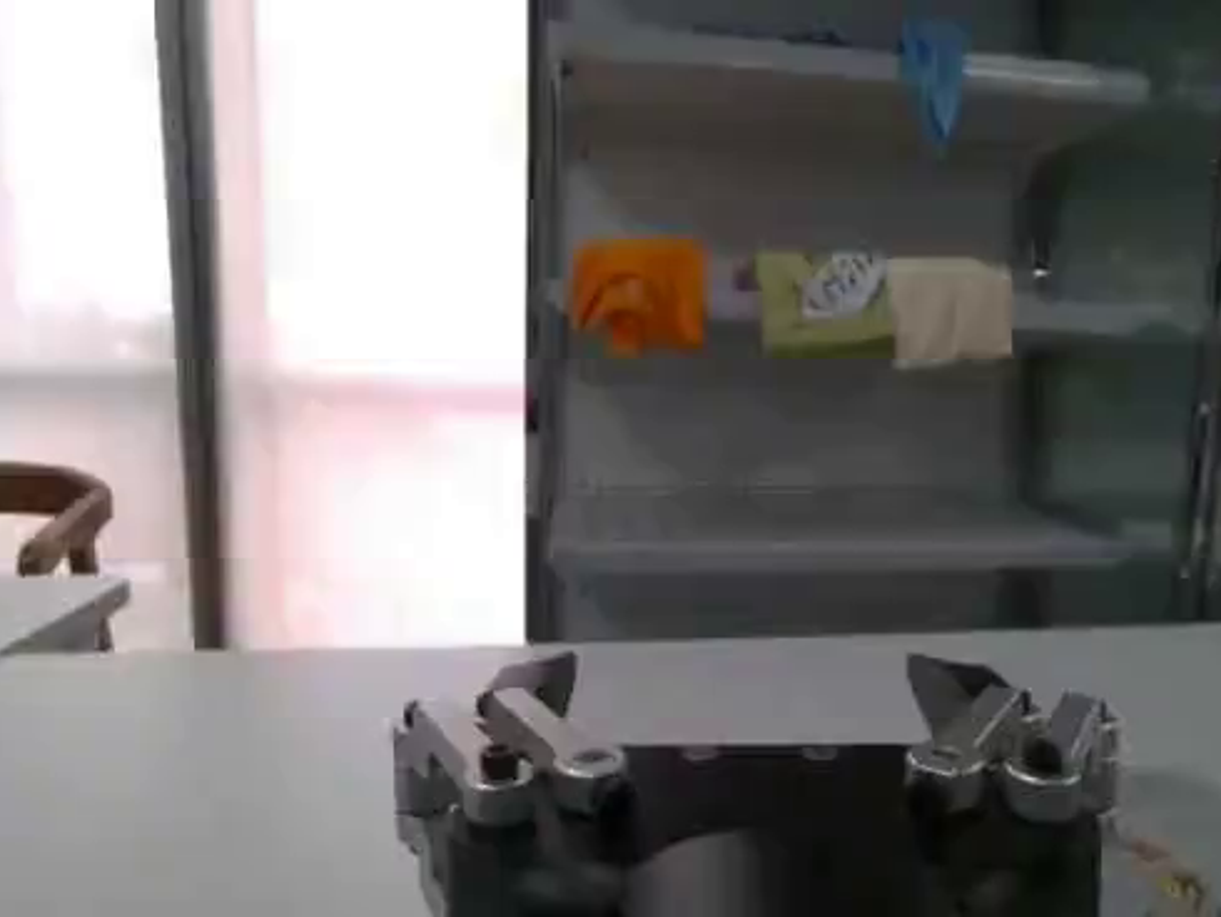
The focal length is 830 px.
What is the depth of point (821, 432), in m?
1.581
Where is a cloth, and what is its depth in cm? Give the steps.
Location: (639, 277)
Opposite edges: (571, 297), (706, 297)
Apparent size = 706 - 571 = 135 px
True size: about 18.3 cm
Distance = focal length * true size / apparent size = 830 * 18.3 / 135 = 112.5 cm
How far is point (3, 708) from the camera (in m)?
0.499
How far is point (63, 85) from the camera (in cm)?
154.8
